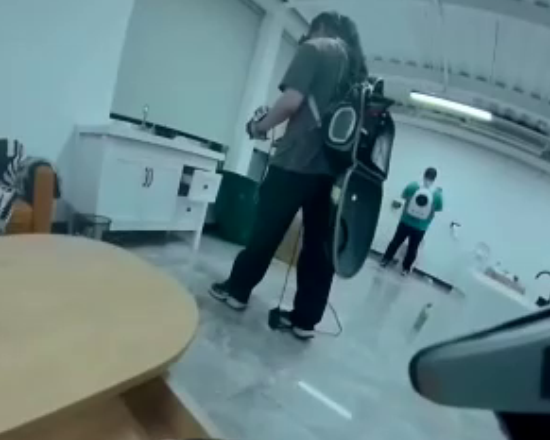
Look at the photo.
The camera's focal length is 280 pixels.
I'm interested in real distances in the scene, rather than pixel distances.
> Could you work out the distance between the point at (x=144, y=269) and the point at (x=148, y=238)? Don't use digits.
one hundred ninety-one centimetres
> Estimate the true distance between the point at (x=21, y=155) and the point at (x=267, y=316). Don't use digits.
one hundred eighty centimetres
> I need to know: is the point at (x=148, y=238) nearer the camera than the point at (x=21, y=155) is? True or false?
false
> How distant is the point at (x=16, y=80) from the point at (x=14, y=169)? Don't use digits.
fifty-seven centimetres
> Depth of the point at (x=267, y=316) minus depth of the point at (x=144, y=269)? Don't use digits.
ninety-nine centimetres
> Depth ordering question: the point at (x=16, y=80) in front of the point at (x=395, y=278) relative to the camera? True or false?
true
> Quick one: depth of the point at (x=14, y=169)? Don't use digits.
one hundred thirty centimetres
